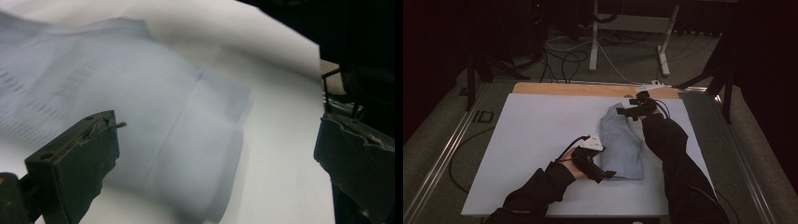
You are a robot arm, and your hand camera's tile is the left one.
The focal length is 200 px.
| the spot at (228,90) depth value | 24.8 cm |
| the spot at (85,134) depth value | 7.1 cm |
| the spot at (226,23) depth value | 34.1 cm |
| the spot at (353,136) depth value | 7.1 cm |
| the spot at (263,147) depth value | 21.0 cm |
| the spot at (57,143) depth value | 6.4 cm |
